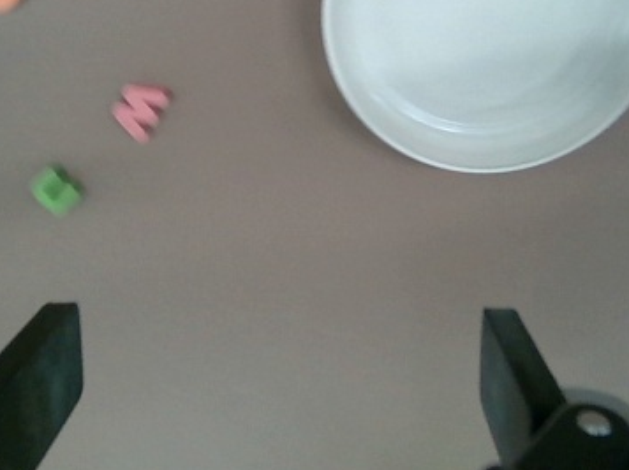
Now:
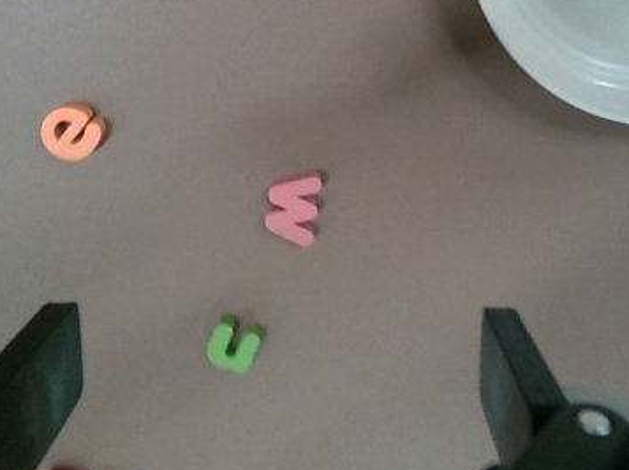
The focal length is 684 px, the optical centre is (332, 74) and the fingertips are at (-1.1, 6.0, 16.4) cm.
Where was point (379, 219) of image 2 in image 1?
[201, 143]
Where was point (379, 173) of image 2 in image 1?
[213, 110]
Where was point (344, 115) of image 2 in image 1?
[202, 58]
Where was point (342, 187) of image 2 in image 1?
[183, 110]
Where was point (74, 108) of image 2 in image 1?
out of view
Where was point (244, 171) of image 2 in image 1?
[112, 68]
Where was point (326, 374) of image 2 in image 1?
[119, 239]
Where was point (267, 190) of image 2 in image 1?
[122, 86]
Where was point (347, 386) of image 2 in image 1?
[133, 254]
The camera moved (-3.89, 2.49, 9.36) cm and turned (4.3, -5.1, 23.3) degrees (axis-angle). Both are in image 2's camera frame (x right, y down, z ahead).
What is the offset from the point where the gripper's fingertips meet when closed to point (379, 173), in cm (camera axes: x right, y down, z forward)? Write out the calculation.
Same point in image 1: (213, 110)
Lens distortion: small
Corrected for the turn = (213, 110) rotated by (-4.3, 5.1, -23.3) degrees = (307, 192)
Shift in x = 307 − 379 = -72 px
Pixels from centre = 307 − 332 = -25 px
Depth = (focal length × move right − pixels from centre × move ahead) ÷ shift = (684 × (-3.89) − (-25) × 9.36) ÷ (-72) = (-2660.76 − (-234)) ÷ (-72) = -2426.76 ÷ (-72) = 33.7 cm
Right of the camera = (x − centre x) × depth ÷ focal length = (379 − 332) × 33.7 ÷ 684 = 2.3 cm
Down from the camera = (y − centre y) × depth ÷ focal length = (173 − 74) × 33.7 ÷ 684 = 4.9 cm
Offset = (right, down, depth) − fingertips = (2.3, 4.9, 33.7) − (-1.1, 6.0, 16.4) = (3.4, -1.1, 17.3) cm
Between the fingers? no
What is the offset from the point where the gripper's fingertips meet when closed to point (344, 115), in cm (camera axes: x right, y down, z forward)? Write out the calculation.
Same point in image 1: (202, 58)
Lens distortion: small
Corrected for the turn = (202, 58) rotated by (-4.3, 5.1, -23.3) degrees = (277, 148)
Shift in x = 277 − 344 = -67 px
Pixels from centre = 277 − 332 = -55 px
Depth = (focal length × move right − pixels from centre × move ahead) ÷ shift = (684 × (-3.89) − (-55) × 9.36) ÷ (-67) = (-2660.76 − (-514.8)) ÷ (-67) = -2145.96 ÷ (-67) = 32.0 cm
Right of the camera = (x − centre x) × depth ÷ focal length = (344 − 332) × 32.0 ÷ 684 = 0.6 cm
Down from the camera = (y − centre y) × depth ÷ focal length = (115 − 74) × 32.0 ÷ 684 = 1.9 cm
Offset = (right, down, depth) − fingertips = (0.6, 1.9, 32.0) − (-1.1, 6.0, 16.4) = (1.7, -4.1, 15.6) cm
Between the fingers? no
